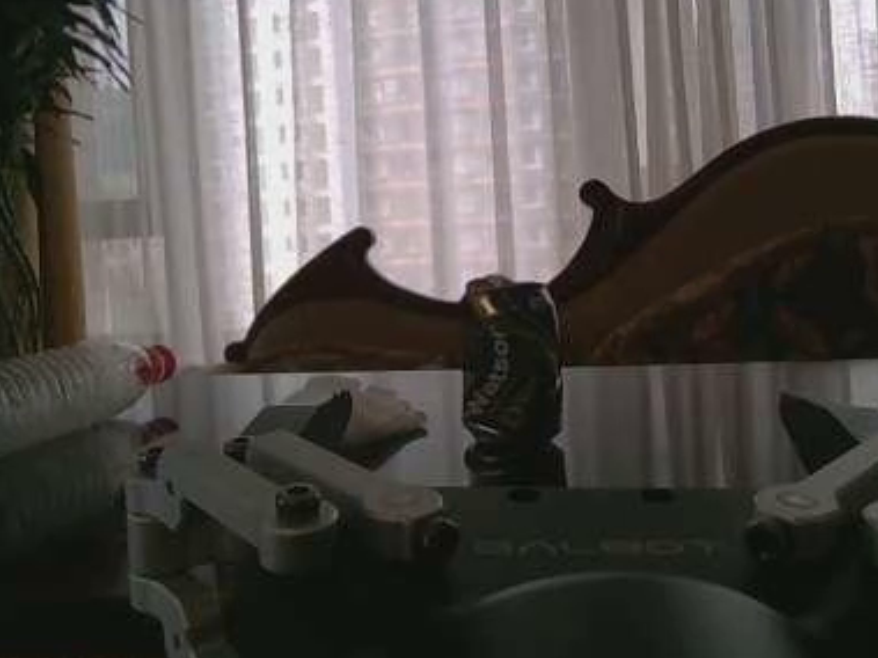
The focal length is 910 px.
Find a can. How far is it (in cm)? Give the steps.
Pixel: (515, 360)
Opposite edges: (513, 283), (513, 446)
Apparent span = 446 − 283 = 163 px
Physical span ≈ 9.5 cm
Depth = focal length × physical span / apparent span = 910 × 9.5 / 163 = 53.0 cm
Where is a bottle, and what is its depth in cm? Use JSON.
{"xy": [17, 404], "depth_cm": 58.0}
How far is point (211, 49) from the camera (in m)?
2.773
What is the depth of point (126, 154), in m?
2.830
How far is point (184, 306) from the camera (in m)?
2.797
